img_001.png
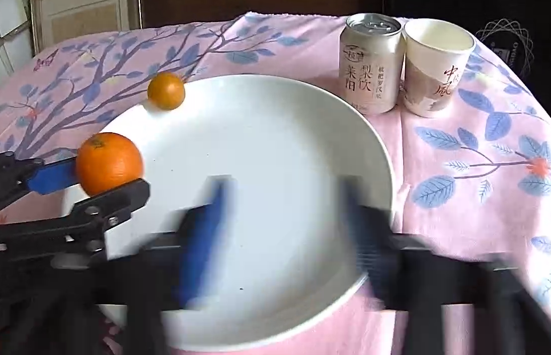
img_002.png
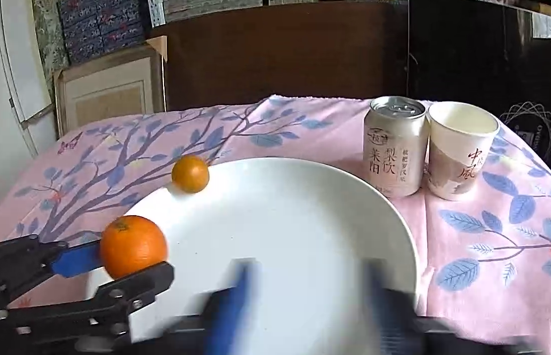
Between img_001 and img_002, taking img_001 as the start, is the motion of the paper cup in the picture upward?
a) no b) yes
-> a
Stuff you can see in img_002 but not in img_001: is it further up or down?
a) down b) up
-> b
